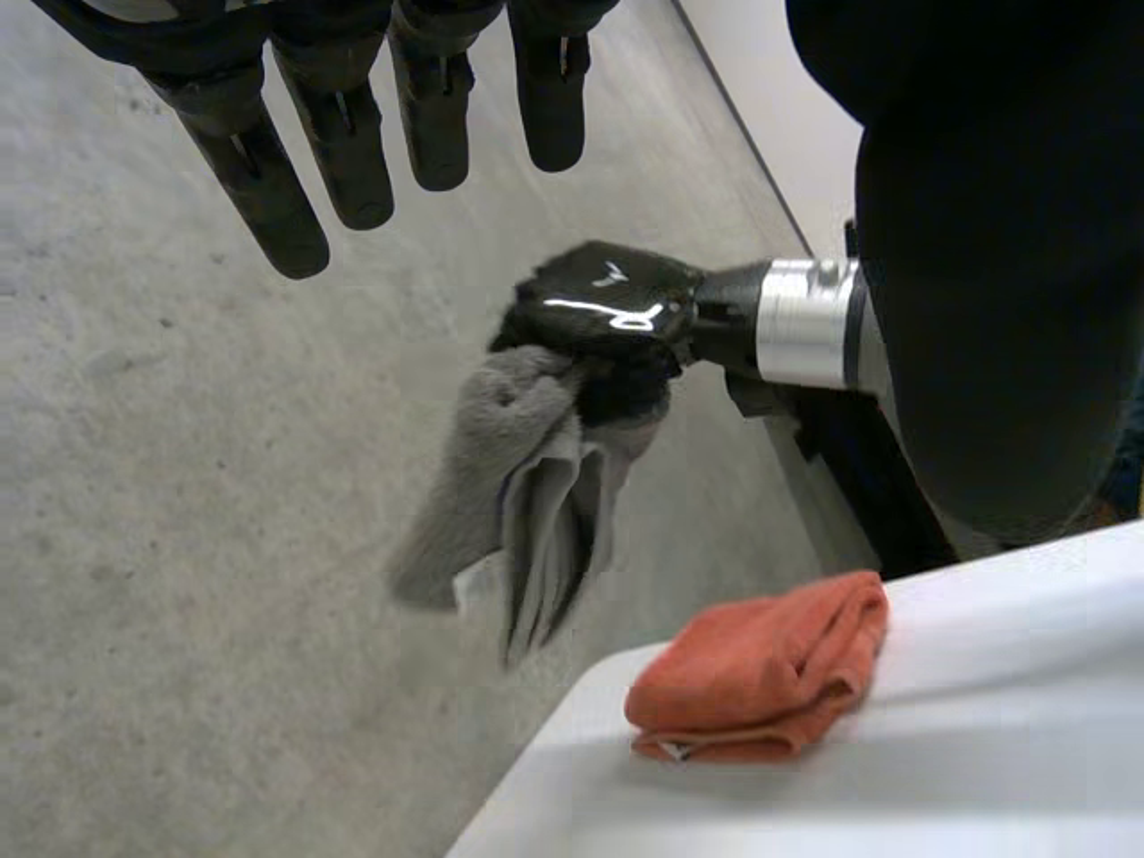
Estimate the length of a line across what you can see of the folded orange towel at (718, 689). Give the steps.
Real size ≈ 23.9 cm
Edge pixels: (624, 713), (881, 649)
Apparent size = √((881 − 624)² + (713 − 649)²) = 265 px
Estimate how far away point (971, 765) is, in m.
0.446
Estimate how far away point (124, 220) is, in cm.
69.6
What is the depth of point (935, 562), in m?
1.781
